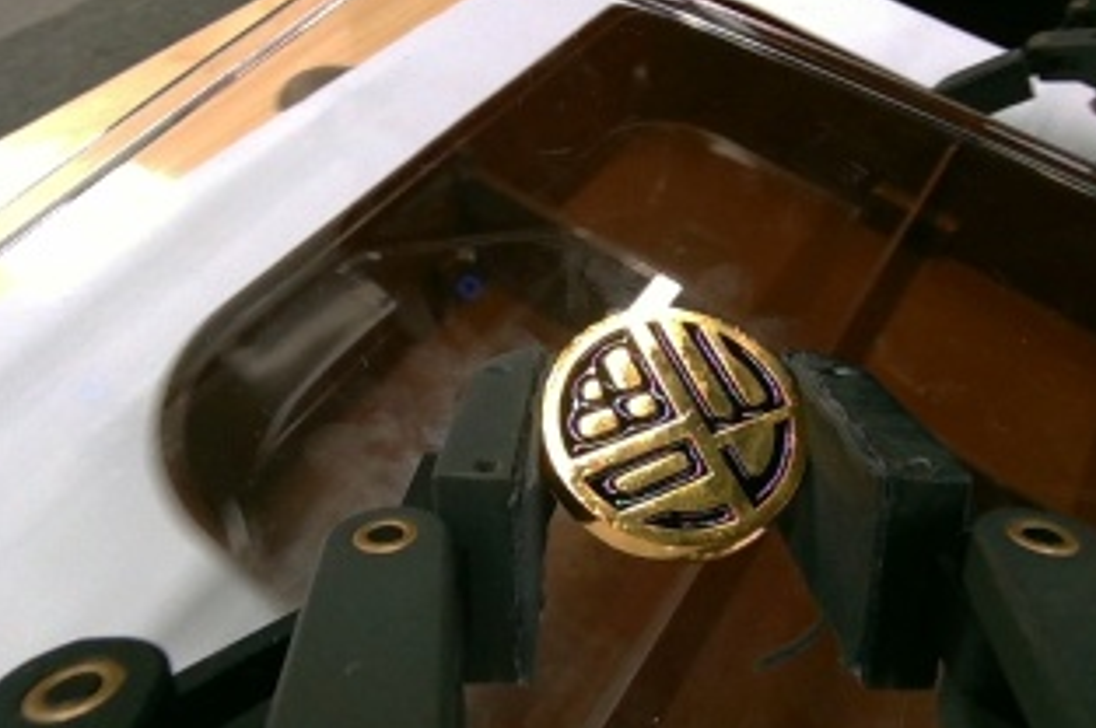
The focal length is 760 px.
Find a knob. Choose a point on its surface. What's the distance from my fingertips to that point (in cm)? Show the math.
Where the fingertips would meet: pixel (663, 421), depth ≈ 11.4 cm
Knob: pixel (670, 435), depth ≈ 9.1 cm
Ahead = object depth − fingertip depth = 9.1 − 11.4 = -2.3 cm
Right of the fingertips ≈ -0.1 cm
Down from the fingertips ≈ 0.0 cm
Total distance = √(ahead² + right² + down²) = √((-2.3)² + (-0.1)² + 0.0²) = 2.3 cm
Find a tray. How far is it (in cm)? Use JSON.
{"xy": [992, 355], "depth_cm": 27.5}
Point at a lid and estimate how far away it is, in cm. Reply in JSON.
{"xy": [292, 176], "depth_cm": 29.1}
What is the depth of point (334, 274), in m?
0.21
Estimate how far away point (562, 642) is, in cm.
20.8
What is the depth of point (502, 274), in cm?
25.9
